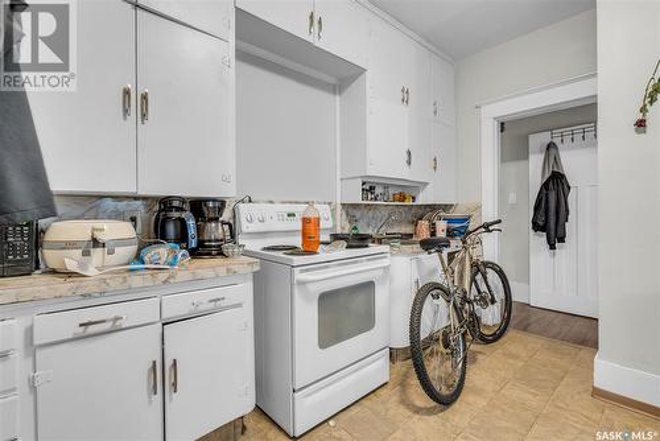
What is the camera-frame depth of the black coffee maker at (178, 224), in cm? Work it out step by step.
Edges: (182, 196), (182, 248)
Actual size parallel to the image plane ≈ 25.7 cm
Size in pixels = 248 - 196 = 52 px
Focal length ≈ 310 px
Depth = focal length * actual size / size in pixels = 310 * 25.7 / 52 = 153.2 cm
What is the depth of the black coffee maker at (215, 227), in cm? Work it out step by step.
Edges: (212, 198), (212, 256)
Actual size parallel to the image plane ≈ 31.1 cm
Size in pixels = 256 - 198 = 58 px
Depth = focal length * actual size / size in pixels = 310 * 31.1 / 58 = 166.2 cm
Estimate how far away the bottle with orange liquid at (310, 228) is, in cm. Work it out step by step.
Edges: (310, 202), (310, 252)
Actual size parallel to the image plane ≈ 28.8 cm
Size in pixels = 252 - 202 = 50 px
Depth = focal length * actual size / size in pixels = 310 * 28.8 / 50 = 178.6 cm
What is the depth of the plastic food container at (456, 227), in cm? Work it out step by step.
Edges: (441, 219), (470, 219)
Actual size parallel to the image plane ≈ 28.6 cm
Size in pixels = 470 - 441 = 29 px
Depth = focal length * actual size / size in pixels = 310 * 28.6 / 29 = 305.7 cm
